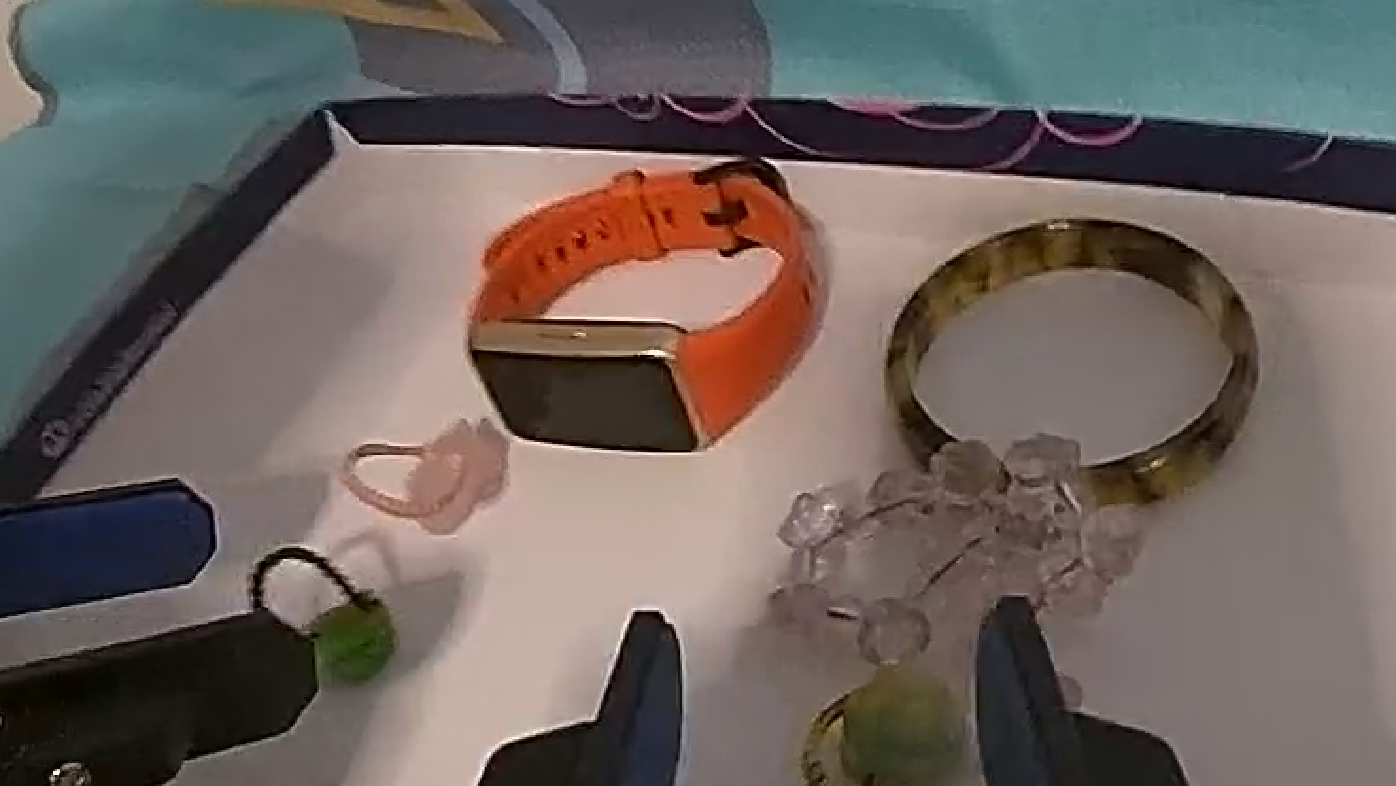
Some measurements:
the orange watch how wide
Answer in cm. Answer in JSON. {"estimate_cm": 6.2}
